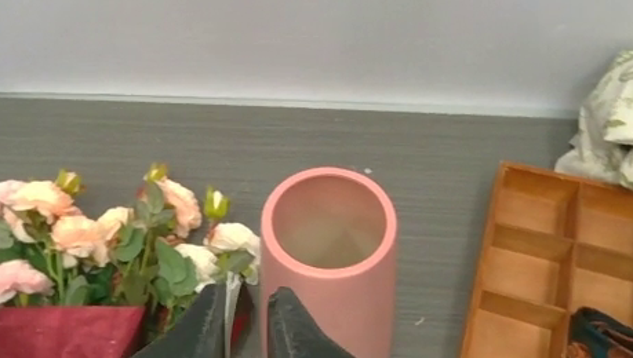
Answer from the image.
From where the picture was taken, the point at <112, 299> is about 24.2 inches away.
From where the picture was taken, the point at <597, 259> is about 25.8 inches away.
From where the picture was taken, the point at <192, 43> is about 31.2 inches away.
